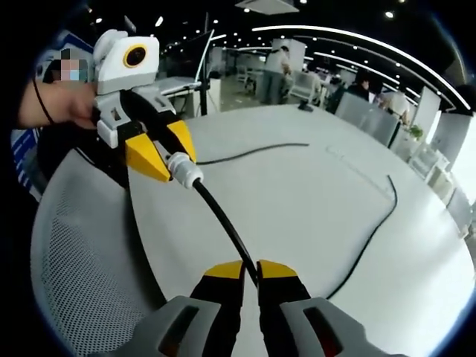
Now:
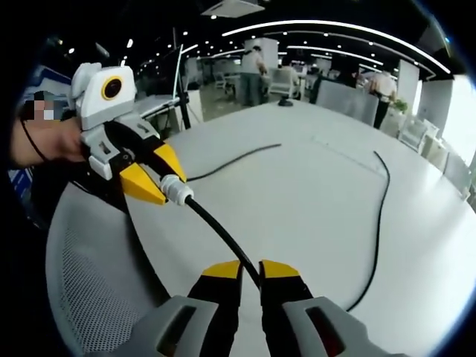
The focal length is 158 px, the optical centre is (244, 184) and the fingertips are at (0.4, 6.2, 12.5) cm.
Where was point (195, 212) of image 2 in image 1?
[202, 197]
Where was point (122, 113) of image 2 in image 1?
[141, 84]
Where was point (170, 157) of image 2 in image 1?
[183, 134]
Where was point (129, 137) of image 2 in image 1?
[144, 108]
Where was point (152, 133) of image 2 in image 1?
[169, 108]
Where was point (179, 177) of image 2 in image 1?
[189, 156]
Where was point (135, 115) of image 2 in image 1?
[154, 89]
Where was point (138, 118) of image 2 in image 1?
[157, 92]
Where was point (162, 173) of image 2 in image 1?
[172, 151]
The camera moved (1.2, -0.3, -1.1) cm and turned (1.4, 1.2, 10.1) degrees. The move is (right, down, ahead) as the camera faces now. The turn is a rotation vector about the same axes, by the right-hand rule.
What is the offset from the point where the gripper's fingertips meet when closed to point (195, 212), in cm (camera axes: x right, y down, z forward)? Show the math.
Match in image 1: (202, 197)
Lens distortion: too large to triangulate
Depth by eye ≈ 12.0 cm
Right of the camera ≈ -3.9 cm
Down from the camera ≈ 2.2 cm
From the fingertips = (right, down, depth) − fingertips = (-3.9, 2.2, 12.0) − (0.4, 6.2, 12.5) = (-4.3, -4.0, -0.5) cm
Between the fingers? no
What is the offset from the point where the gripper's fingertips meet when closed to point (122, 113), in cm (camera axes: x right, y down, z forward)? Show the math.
Match in image 1: (141, 84)
Lens distortion: too large to triangulate
Depth by eye ≈ 14.1 cm
Right of the camera ≈ -15.8 cm
Down from the camera ≈ -9.2 cm
From the fingertips = (right, down, depth) − fingertips = (-15.8, -9.2, 14.1) − (0.4, 6.2, 12.5) = (-16.2, -15.4, 1.6) cm
Between the fingers? no
